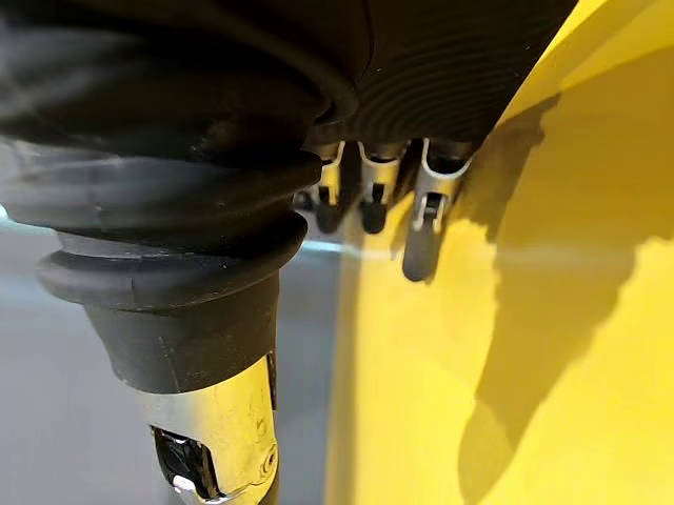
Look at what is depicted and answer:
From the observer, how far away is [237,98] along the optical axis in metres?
0.06

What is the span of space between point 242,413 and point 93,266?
1.99 inches

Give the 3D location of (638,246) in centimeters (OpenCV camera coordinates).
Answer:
(13.4, -0.8, 13.8)

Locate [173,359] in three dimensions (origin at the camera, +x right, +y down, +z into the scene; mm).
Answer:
(-36, 21, 73)

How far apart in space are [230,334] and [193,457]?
0.04m

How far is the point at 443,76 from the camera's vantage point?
8.3cm

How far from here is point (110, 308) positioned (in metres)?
0.07

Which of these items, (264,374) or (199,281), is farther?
(264,374)

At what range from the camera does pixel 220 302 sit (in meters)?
0.07

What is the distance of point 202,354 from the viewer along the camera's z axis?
7.4 cm

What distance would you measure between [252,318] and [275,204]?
28 mm

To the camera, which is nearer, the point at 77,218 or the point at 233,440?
the point at 77,218

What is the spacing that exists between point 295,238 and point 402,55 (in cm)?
5.0

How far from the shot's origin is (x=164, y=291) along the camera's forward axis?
0.06 metres

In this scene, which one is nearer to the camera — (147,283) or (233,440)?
(147,283)

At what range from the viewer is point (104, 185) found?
55 millimetres

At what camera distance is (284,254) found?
7.5 cm

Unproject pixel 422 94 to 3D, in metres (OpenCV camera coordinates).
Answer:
(0.026, -0.048, 0.089)

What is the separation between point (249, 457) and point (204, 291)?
57mm

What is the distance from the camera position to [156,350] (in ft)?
0.24

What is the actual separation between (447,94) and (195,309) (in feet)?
0.29
